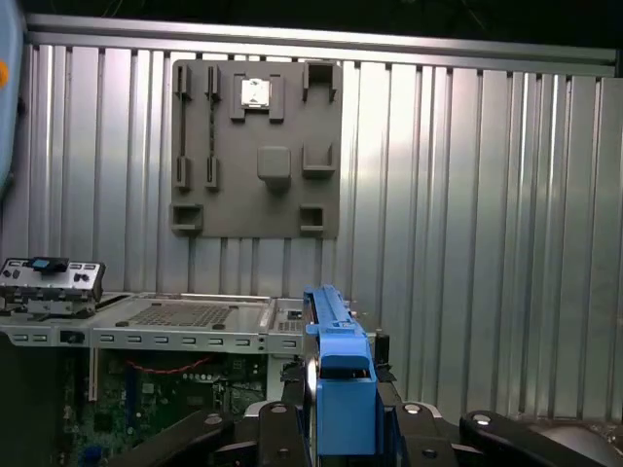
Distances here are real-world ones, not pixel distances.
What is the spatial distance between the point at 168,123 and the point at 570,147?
51.9 cm

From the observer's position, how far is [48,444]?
1.445ft

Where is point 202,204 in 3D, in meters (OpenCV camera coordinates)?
(-0.132, -0.041, 0.471)

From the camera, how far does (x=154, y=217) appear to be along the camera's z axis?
48.0 cm

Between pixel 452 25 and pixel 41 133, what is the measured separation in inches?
51.73

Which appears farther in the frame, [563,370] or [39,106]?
[563,370]

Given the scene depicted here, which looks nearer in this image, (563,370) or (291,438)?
(291,438)

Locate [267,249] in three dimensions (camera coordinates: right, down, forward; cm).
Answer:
(-5.5, 1.4, 48.5)

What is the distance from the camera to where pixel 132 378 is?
1.530 ft

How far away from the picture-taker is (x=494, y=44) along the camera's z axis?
0.492 m

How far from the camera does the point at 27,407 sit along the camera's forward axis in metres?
0.405

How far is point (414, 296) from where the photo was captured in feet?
1.624

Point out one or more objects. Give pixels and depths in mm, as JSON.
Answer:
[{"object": "disk", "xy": [336, 390], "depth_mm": 132}]

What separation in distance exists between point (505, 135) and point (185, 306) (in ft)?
1.460

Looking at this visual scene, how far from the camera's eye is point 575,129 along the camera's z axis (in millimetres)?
500

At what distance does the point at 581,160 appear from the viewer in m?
0.501

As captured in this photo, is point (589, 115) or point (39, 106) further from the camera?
point (589, 115)

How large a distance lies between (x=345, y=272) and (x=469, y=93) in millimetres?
281
